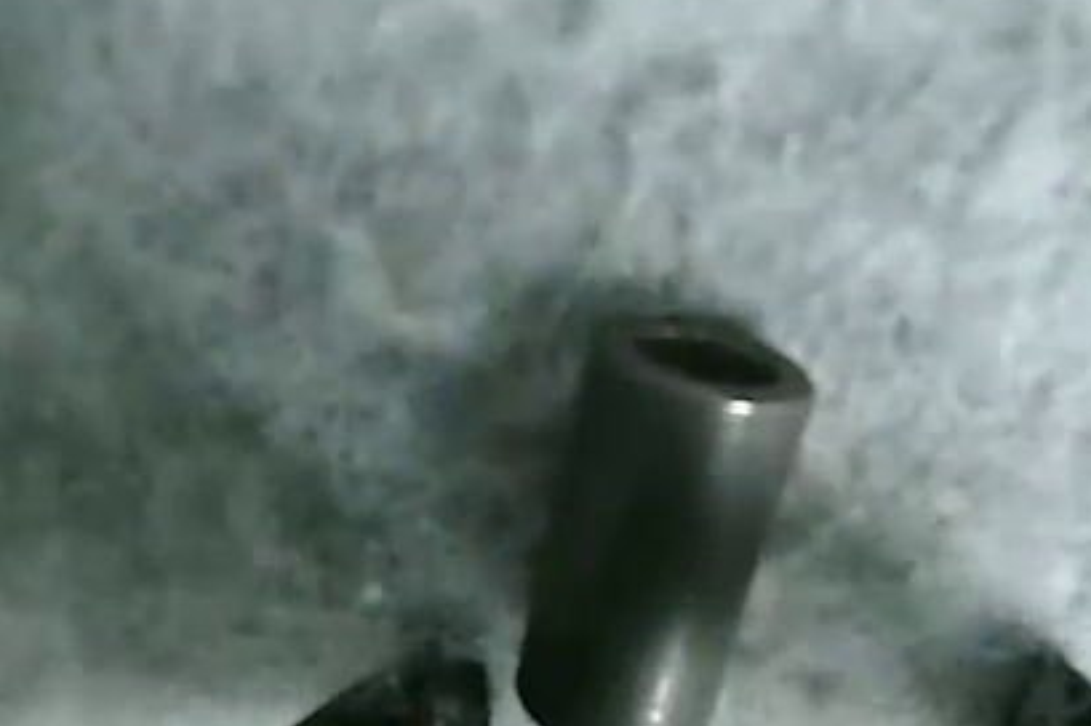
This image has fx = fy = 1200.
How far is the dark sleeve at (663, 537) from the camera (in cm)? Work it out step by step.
Real size ≈ 1.9 cm
Edge pixels: (553, 503), (757, 567)
Size in the image = √((757 - 553)² + (567 - 503)²) = 214 px
Distance from the camera = focal length × real size / size in the image = 1200 × 1.9 / 214 = 10.7 cm
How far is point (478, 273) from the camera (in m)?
0.112
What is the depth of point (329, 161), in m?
0.108
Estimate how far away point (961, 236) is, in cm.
10.8
